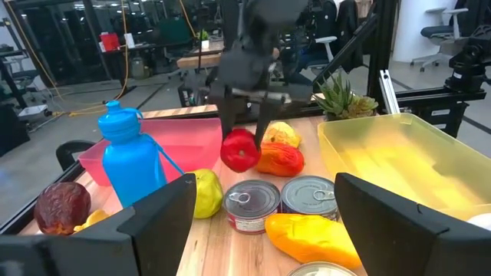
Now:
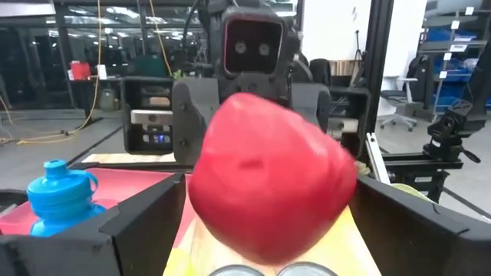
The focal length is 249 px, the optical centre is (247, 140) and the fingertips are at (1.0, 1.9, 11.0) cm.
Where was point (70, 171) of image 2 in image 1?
[123, 108]
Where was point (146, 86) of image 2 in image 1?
[172, 50]
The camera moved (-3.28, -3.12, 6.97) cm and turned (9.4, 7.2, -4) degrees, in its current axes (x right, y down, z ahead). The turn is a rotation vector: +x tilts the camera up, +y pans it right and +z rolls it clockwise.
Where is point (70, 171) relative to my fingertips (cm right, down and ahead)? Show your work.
Match in image 1: (123, 108)
Lens distortion: small
With the camera's turn undone = (123, 108) rotated by (-9.4, -7.2, 4) degrees = (84, 138)
Shift in y = 138 - 171 = -33 px
Pixels from centre = 138 - 140 = -2 px
Depth = (focal length · move down - pixels from centre · move ahead) / shift = (249 · (-3.12) - (-2) · 6.97) / (-33) = (-776.88 - (-13.94)) / (-33) = -762.94 / (-33) = 23.1 cm
Right of the camera ≈ -16.6 cm
Down from the camera ≈ 2.9 cm
Offset = (right, down, depth) - fingertips = (-16.6, 2.9, 23.1) - (1.0, 1.9, 11.0) = (-17.6, 1.0, 12.1) cm
Would the fingertips close on that exact spot? no
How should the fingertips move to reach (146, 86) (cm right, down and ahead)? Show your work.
Match in image 1: (172, 50)
Lens distortion: small
With the camera's turn undone = (172, 50) rotated by (-9.4, -7.2, 4) degrees = (146, 85)
Shift in y = 85 - 86 = -1 px, too small to triangulate
Depth ≈ 18.7 cm
Right of the camera = (x - centre x) · depth / focal length = (146 - 247) · 18.7 / 249 = -7.6 cm
Down from the camera = (y - centre y) · depth / focal length = (86 - 140) · 18.7 / 249 = -4.1 cm
Offset = (right, down, depth) - fingertips = (-7.6, -4.1, 18.7) - (1.0, 1.9, 11.0) = (-8.6, -6.0, 7.7) cm
Would the fingertips close on that exact spot? no
